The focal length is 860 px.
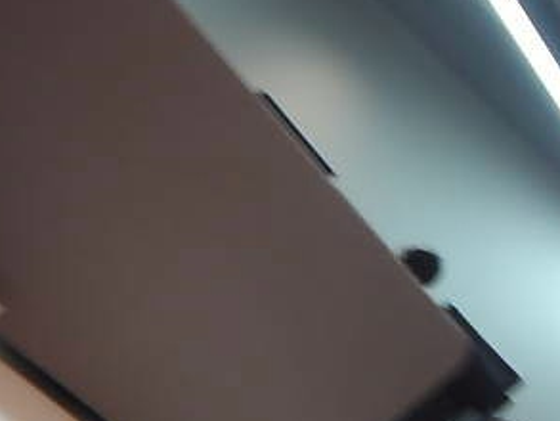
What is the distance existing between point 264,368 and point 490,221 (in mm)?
4659

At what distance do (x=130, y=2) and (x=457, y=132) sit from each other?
4704 mm

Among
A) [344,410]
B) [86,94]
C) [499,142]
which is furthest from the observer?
[499,142]

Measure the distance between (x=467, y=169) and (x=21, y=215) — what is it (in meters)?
4.732

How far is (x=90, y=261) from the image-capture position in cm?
77.4

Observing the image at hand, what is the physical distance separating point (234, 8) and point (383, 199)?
55.19 inches

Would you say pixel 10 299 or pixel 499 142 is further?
pixel 499 142

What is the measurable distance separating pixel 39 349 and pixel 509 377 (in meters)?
2.097

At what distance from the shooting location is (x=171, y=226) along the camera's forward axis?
0.780 metres

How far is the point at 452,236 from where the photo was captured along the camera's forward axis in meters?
5.311

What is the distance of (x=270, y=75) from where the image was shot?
5.059 m

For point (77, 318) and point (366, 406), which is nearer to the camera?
point (77, 318)

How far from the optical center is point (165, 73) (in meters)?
0.726

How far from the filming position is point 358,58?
5.156 meters

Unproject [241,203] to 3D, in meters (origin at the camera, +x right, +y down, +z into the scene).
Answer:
(-0.035, -0.006, 0.788)

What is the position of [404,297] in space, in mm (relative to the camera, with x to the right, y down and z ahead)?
(123, 87, 874)

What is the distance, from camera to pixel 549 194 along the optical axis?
5.401 metres

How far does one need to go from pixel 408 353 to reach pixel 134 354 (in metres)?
0.283

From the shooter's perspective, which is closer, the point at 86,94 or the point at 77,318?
the point at 86,94

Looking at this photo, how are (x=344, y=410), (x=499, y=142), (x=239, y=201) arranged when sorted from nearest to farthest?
(x=239, y=201) < (x=344, y=410) < (x=499, y=142)

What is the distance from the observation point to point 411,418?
8.072 ft

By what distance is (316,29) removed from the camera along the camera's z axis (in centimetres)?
510.5

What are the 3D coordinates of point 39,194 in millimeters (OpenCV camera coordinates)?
(-208, -15, 738)
